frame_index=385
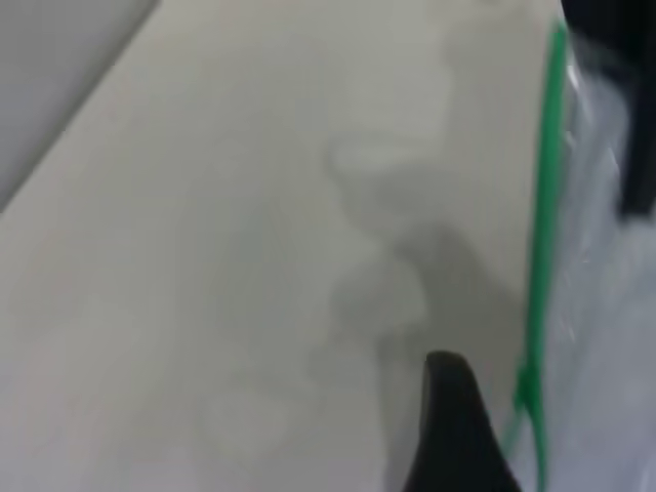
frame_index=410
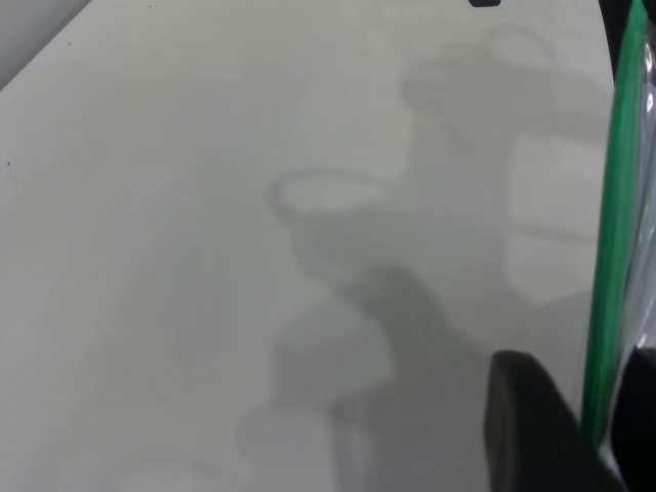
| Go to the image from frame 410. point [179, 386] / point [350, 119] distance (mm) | 182 |
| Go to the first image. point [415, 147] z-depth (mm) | 387 |
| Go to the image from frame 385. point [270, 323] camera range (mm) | 335 |
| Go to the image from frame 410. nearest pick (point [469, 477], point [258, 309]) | point [469, 477] |
